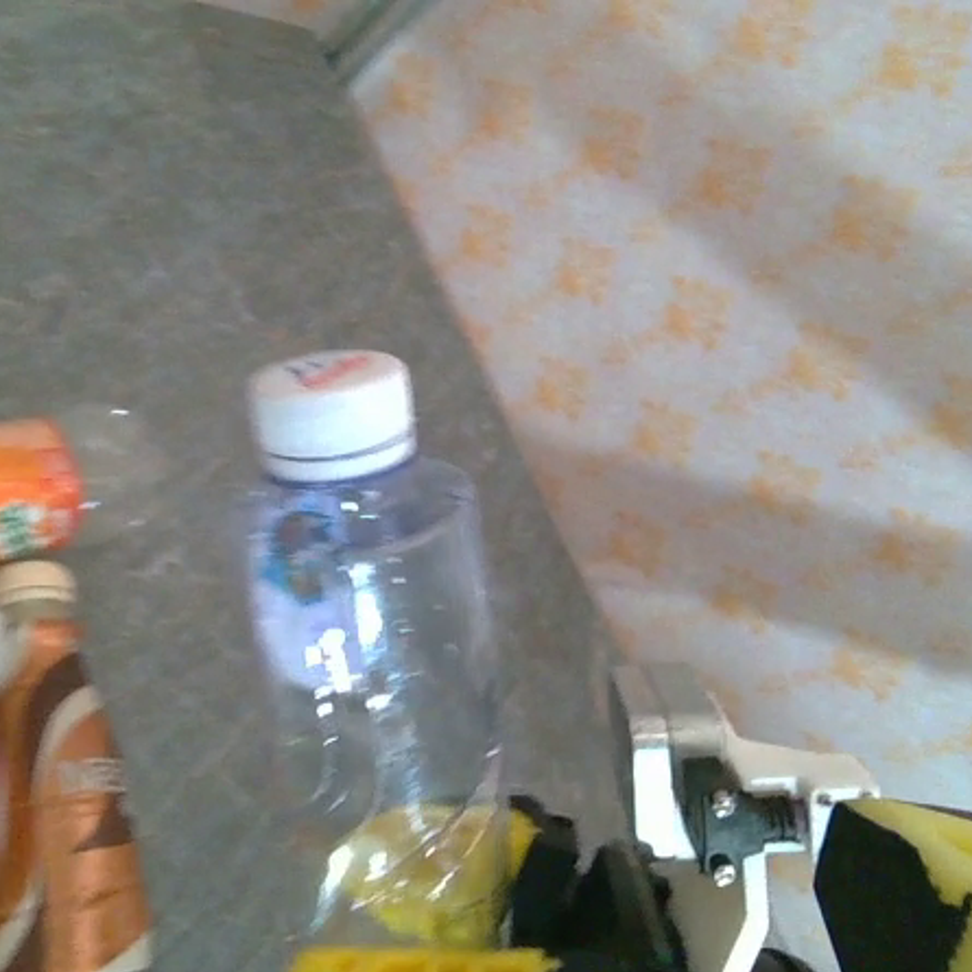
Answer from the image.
(1) Would moving the gripper 9 cm in its pointing direction leave it still before the small cream cap at x=27, y=579?
a: Yes
b: No
Solution: a: Yes
(2) Could you work out how far sideways the hand has to go to line up with the white cap at x=328, y=413? Answer in cm.
Solution: left: 1.3 cm
(3) To aim at the brown bottle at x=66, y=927, must I shift up or down in what my camera sees?
a: up
b: down
Solution: b: down
(4) left or right to line up w/ the small cream cap at x=27, y=579?
a: left
b: right
Solution: a: left
(5) Moving forward 20 cm along where it's aimed, does the hand stay short of the brown bottle?
a: No
b: Yes
Solution: a: No
(6) With respect to the gripper, is the brown bottle located on the left or on the right?
a: right
b: left
Solution: b: left
